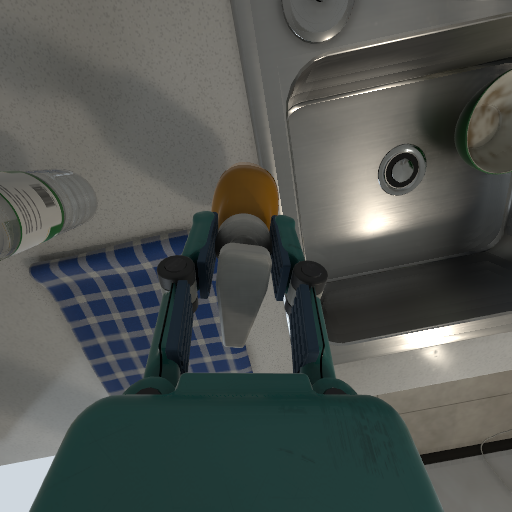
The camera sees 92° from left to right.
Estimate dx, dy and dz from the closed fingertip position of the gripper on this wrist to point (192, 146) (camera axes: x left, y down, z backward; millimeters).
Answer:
(63, -114, -135)

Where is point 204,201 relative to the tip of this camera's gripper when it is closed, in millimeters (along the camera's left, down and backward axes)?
(54, -59, -158)

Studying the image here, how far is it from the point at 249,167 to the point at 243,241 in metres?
0.070

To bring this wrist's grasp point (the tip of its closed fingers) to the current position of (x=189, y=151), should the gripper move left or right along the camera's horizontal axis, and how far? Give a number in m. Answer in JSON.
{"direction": "left", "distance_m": 0.067}

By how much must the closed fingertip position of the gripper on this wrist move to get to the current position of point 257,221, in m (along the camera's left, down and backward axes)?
(-0.008, -0.012, 0.006)

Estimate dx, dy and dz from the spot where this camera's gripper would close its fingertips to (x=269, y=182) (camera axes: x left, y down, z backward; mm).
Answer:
(-16, -44, -31)

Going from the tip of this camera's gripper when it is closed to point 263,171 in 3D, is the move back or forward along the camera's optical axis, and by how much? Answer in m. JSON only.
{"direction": "forward", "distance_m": 0.035}

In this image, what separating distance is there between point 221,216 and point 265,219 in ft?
0.091

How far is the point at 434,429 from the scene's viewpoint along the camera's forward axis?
6.321 feet

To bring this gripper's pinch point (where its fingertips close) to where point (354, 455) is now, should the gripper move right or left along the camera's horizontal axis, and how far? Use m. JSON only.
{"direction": "right", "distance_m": 0.025}

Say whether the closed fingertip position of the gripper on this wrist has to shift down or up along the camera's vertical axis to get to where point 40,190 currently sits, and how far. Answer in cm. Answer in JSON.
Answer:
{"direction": "up", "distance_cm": 4.9}

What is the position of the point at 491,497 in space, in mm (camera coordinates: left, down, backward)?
(-1660, 1702, -1744)

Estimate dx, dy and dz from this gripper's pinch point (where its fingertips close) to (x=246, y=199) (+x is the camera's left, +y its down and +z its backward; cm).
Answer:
(-0.1, -3.0, -1.9)

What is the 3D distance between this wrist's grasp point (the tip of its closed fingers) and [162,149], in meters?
0.199

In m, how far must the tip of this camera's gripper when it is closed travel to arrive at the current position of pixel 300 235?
0.190

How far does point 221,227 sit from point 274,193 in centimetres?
5.7

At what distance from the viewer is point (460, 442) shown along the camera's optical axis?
2.007 meters

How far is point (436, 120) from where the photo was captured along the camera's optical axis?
431mm

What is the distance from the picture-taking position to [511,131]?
1.394ft

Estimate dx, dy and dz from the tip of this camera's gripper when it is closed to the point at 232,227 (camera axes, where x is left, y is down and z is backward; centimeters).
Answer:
(0.5, -0.9, 1.0)
